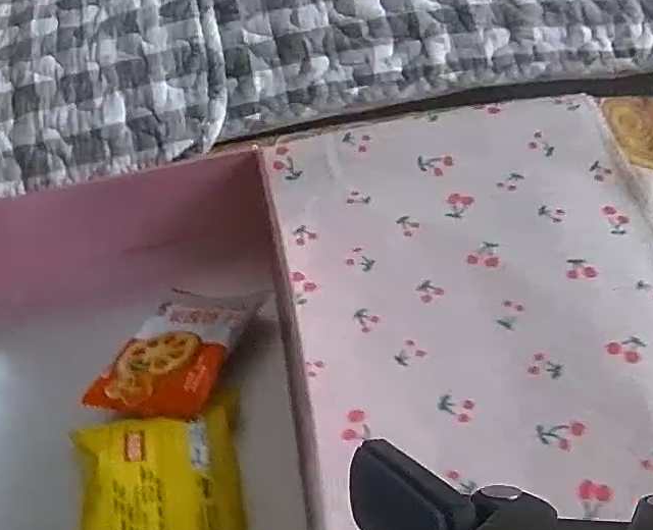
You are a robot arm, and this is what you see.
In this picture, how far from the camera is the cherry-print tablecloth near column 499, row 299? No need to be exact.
Looking through the camera, the cherry-print tablecloth near column 499, row 299 is about 31 cm away.

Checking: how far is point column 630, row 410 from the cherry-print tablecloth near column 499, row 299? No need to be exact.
Measured point to point, point column 630, row 410 and the cherry-print tablecloth near column 499, row 299 are 7 cm apart.

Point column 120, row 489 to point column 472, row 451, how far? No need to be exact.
The Euclidean distance from point column 120, row 489 to point column 472, row 451 measures 12 cm.

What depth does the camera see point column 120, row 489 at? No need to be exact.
The picture puts point column 120, row 489 at a depth of 24 cm.

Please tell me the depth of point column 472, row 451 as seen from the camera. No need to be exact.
The camera sees point column 472, row 451 at a depth of 27 cm.

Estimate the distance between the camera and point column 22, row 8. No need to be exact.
The camera sees point column 22, row 8 at a depth of 42 cm.

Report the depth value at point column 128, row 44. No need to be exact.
The distance between the lens and point column 128, row 44 is 38 cm.

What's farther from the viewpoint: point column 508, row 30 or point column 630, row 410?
Out of point column 508, row 30 and point column 630, row 410, the one further from the camera is point column 508, row 30.

